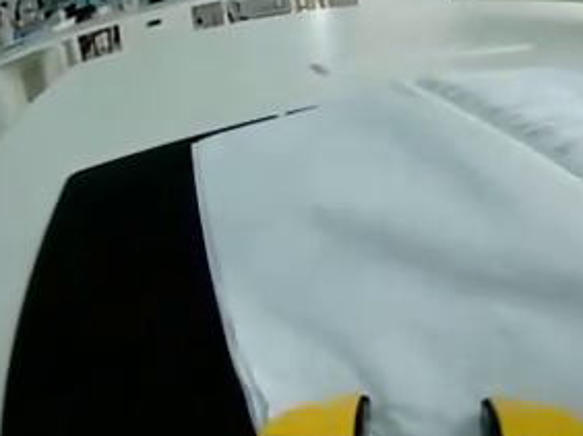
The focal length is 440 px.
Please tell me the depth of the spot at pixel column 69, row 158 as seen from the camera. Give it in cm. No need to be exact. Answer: around 36 centimeters
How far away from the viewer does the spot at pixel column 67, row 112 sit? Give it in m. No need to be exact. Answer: around 0.51 meters
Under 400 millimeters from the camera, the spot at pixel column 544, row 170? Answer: yes
